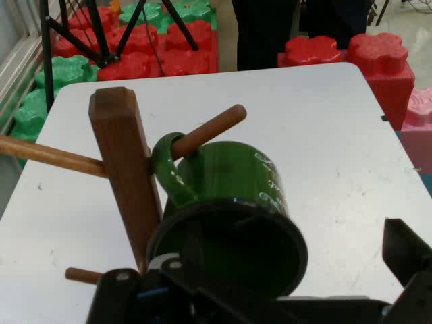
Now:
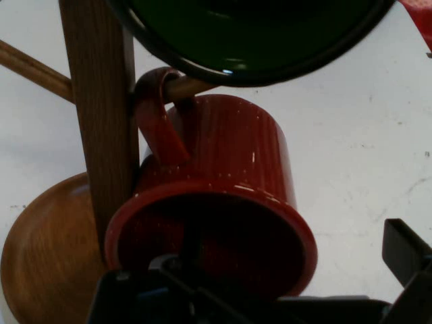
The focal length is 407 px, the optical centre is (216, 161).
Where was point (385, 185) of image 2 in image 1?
[356, 254]
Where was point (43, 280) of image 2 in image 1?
out of view
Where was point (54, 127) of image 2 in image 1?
[107, 254]
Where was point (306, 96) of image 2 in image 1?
[288, 182]
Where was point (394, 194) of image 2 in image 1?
[363, 261]
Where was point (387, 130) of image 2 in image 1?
[354, 203]
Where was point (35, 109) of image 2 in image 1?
[90, 240]
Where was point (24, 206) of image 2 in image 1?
out of view
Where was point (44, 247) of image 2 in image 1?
out of view
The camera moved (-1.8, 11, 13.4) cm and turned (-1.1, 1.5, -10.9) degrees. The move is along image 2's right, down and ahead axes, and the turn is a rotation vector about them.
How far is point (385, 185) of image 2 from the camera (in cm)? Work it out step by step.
Same point in image 1: (356, 254)
Lens distortion: small
With the camera's turn undone = (356, 254) rotated by (1.1, -1.5, 10.9) degrees = (325, 269)
Parallax in y = 269 - 185 = 84 px
Pixels from centre = 269 - 161 = 108 px
Depth = (focal length · move down - pixels from centre · move ahead) / parallax = (407 · 11 - 108 · 13.4) / 84 = (4477 - 1447.2) / 84 = 3029.8 / 84 = 36.1 cm
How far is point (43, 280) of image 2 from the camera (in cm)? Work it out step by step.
Same point in image 1: out of view, so can't triangulate
Depth by eye ≈ 24.7 cm
